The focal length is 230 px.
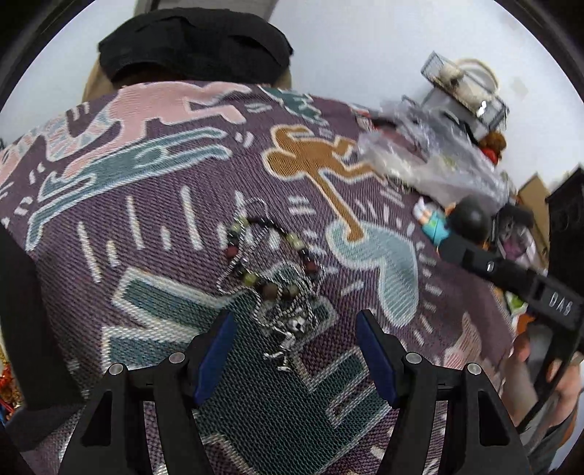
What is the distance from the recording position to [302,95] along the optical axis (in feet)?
1.094

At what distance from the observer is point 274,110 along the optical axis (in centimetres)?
28.4

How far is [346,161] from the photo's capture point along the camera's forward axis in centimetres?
27.2

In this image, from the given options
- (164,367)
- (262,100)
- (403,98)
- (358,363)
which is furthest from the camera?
(403,98)

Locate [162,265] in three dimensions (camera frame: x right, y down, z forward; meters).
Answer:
(-0.085, 0.008, 0.128)

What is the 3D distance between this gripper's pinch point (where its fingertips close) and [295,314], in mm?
9

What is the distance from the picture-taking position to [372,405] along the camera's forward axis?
0.408 feet

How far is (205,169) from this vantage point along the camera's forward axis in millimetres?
182

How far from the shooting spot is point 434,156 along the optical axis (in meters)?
0.241

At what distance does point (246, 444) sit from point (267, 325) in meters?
0.077

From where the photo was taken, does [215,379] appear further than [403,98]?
No

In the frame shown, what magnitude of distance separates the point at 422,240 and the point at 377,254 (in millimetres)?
92

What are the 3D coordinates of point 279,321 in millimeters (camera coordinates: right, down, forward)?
(-9, 42, 137)

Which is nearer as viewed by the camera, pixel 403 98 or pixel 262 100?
pixel 262 100

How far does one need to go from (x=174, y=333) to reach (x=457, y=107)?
2.845 ft

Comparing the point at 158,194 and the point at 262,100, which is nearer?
the point at 158,194

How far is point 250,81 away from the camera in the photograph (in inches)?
14.83

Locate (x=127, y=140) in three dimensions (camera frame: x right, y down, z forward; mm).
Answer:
(-179, -122, 168)

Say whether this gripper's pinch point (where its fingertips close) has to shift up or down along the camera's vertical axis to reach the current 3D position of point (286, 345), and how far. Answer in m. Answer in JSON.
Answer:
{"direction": "down", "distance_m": 0.019}

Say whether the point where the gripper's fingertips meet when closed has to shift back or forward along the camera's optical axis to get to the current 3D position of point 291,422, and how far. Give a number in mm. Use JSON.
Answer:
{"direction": "back", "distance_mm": 25}

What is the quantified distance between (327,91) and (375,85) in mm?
268

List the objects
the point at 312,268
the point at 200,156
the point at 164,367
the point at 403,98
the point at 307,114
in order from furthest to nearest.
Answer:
the point at 403,98 → the point at 307,114 → the point at 200,156 → the point at 312,268 → the point at 164,367

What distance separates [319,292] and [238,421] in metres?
0.103

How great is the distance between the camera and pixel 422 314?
0.599ft

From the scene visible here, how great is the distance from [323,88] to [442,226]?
38.76 inches

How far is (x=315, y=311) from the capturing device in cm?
14.9

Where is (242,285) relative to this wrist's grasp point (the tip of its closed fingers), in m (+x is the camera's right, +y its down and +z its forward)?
(-0.033, -0.015, 0.011)
